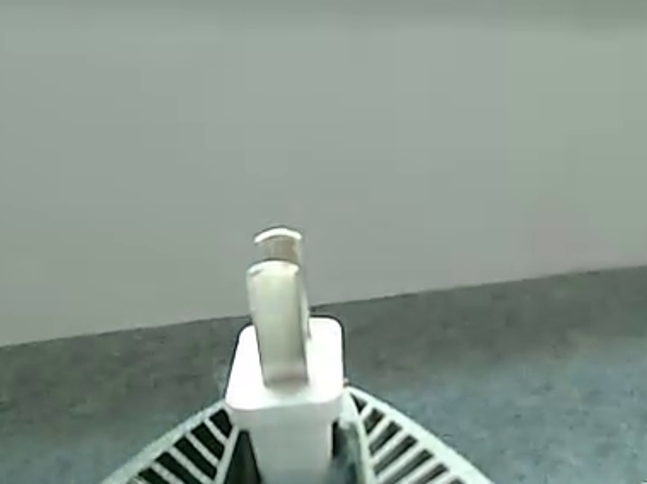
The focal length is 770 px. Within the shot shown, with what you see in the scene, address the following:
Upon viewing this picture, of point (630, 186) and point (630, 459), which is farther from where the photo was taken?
point (630, 186)

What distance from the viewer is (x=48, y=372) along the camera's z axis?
51.3 cm

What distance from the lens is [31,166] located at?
0.454m

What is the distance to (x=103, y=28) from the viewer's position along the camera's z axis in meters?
0.440

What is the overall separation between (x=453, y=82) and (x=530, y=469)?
0.259 metres

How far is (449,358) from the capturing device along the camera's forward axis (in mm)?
545

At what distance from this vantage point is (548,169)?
0.585 metres

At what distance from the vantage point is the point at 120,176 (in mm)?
475

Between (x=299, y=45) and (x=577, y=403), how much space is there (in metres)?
0.289

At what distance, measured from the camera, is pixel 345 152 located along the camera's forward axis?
52.3 cm

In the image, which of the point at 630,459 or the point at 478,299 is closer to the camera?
the point at 630,459

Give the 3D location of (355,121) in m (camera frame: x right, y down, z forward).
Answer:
(0.021, -0.080, 0.518)

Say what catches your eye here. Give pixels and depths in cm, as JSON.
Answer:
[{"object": "plug", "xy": [289, 372], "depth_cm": 11.3}]

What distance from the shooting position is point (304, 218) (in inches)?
20.82

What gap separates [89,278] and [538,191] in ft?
1.093

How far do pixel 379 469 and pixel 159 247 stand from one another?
0.411m

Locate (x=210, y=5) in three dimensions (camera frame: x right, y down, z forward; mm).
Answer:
(-65, -136, 456)
